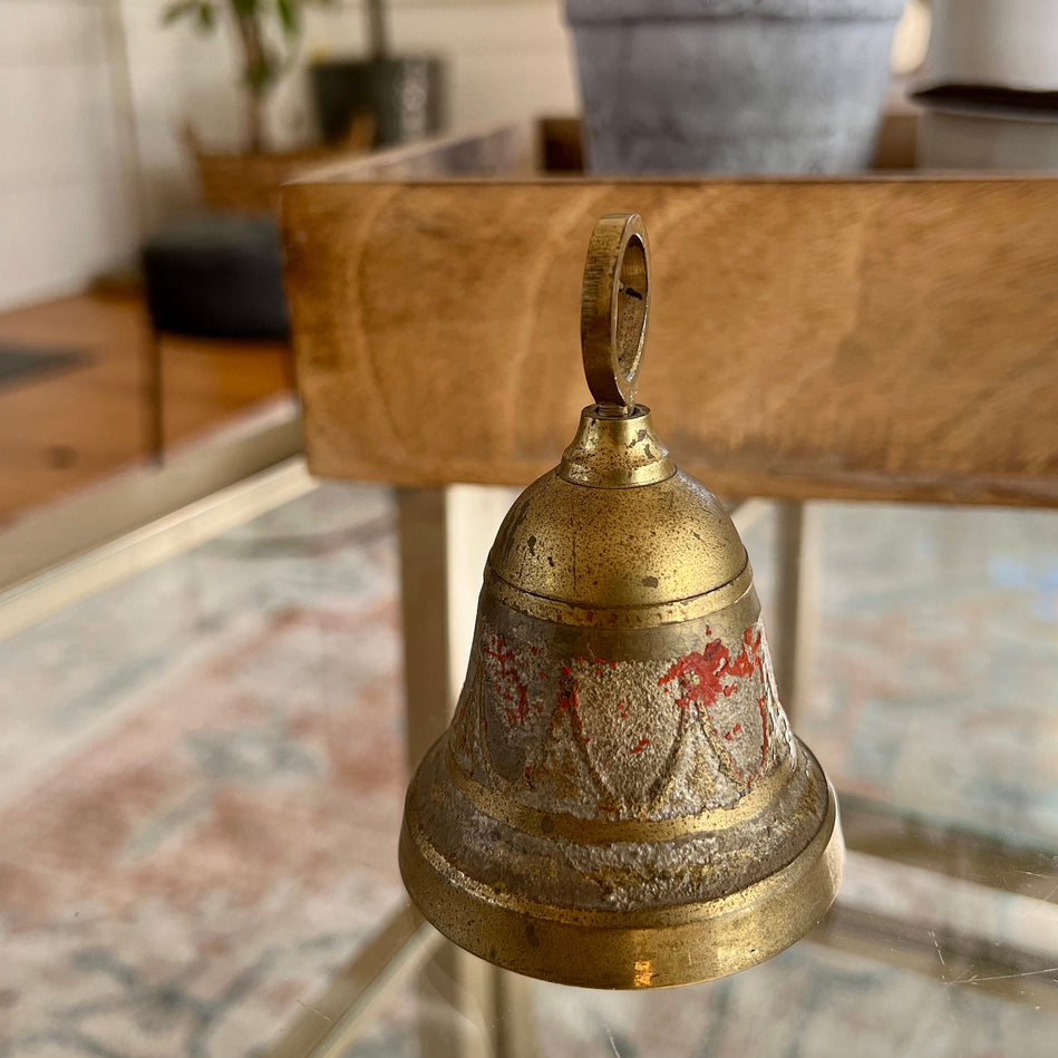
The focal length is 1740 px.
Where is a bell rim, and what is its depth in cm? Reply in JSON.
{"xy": [629, 930], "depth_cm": 24.9}
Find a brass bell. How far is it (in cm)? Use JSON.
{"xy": [620, 717], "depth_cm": 25.3}
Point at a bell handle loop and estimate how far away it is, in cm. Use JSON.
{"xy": [614, 311], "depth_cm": 22.6}
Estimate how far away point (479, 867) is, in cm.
25.9
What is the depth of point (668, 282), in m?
0.348
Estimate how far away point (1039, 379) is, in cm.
34.5
